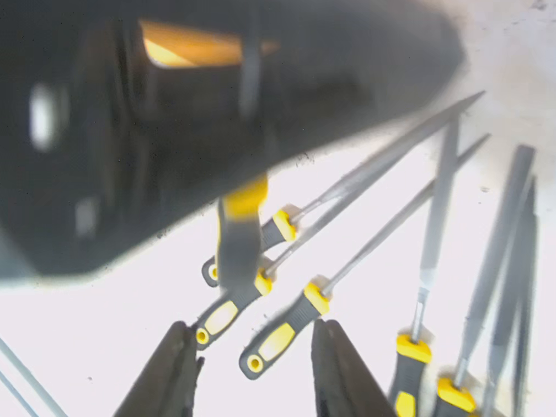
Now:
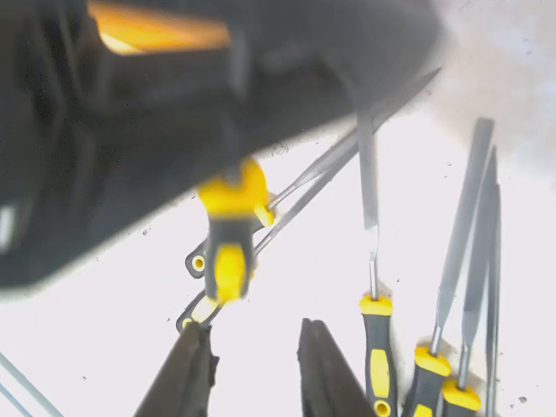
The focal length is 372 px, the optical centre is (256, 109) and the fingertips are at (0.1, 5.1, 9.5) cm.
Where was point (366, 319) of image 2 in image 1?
[400, 358]
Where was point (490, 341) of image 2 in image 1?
[518, 378]
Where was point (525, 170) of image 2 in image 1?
out of view
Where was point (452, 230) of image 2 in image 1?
[483, 258]
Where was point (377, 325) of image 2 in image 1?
[411, 368]
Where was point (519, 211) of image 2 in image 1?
out of view
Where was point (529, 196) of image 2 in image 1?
out of view
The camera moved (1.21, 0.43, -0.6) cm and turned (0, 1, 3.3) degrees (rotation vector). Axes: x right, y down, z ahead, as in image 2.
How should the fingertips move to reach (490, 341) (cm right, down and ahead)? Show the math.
Same point in image 1: (518, 378)
Lens distortion: small
Corrected for the turn = (518, 378) rotated by (0, -1, -3.3) degrees = (523, 360)
Shift in x = 523 - 490 = 33 px
Pixels from centre = 523 - 256 = 267 px
Depth = (focal length × move right - pixels from centre × move ahead) / shift = (372 × 1.21 - 267 × (-0.6)) / 33 = (450.12 - (-160.2)) / 33 = 610.32 / 33 = 18.5 cm
Right of the camera ≈ 11.7 cm
Down from the camera ≈ 10.8 cm
From the fingertips = (right, down, depth) - fingertips = (11.7, 10.8, 18.5) - (0.1, 5.1, 9.5) = (11.6, 5.7, 9.0) cm
Would the fingertips close on that exact spot? no
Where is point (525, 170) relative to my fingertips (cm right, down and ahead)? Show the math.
Same point in image 1: out of view, so can't triangulate
Depth by eye ≈ 18.1 cm
Right of the camera ≈ 13.1 cm
Down from the camera ≈ 2.8 cm
From the fingertips = (right, down, depth) - fingertips = (13.1, 2.8, 18.1) - (0.1, 5.1, 9.5) = (13.0, -2.3, 8.6) cm
Would the fingertips close on that exact spot? no
